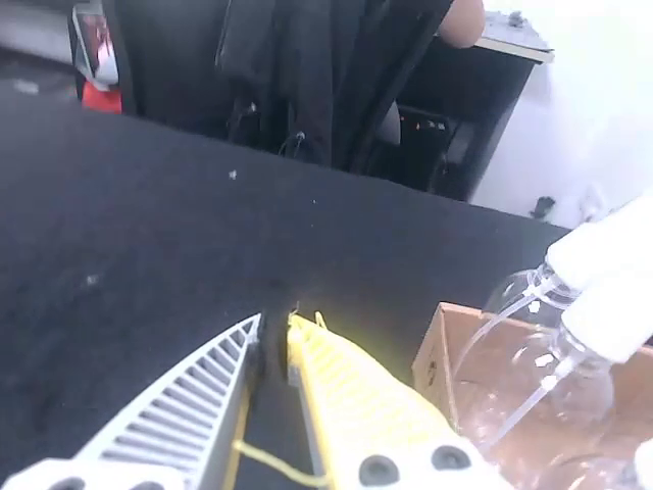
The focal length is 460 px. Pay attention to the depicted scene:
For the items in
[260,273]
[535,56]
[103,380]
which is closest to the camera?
[103,380]

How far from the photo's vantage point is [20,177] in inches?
14.13

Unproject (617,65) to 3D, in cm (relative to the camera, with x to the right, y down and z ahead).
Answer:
(98.0, -55.6, 149.0)

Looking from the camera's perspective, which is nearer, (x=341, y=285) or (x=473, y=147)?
(x=341, y=285)

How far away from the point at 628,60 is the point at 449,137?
1.933 ft

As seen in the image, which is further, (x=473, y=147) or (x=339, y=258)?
(x=473, y=147)

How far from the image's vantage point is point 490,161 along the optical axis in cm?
182.2

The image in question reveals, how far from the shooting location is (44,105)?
17.89 inches

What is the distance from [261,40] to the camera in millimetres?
519

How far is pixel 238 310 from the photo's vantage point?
0.292 metres

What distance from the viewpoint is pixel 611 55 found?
4.862 ft

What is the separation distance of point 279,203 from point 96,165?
15.5cm

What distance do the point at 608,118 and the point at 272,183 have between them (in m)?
1.599

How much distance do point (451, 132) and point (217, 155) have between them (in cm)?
145.8

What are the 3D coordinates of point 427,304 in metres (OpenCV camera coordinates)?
(0.081, 0.047, 0.329)

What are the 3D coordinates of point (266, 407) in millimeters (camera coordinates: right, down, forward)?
(-25, 90, 246)

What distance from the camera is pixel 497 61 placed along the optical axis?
1.572 meters

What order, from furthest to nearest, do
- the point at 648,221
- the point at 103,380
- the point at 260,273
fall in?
the point at 260,273, the point at 103,380, the point at 648,221

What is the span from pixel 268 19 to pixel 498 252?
1.126 ft

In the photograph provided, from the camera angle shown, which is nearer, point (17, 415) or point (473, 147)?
point (17, 415)

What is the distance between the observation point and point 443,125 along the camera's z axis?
1.712 metres

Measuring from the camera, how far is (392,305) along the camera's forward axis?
0.320 m

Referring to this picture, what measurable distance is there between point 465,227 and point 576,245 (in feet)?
0.822
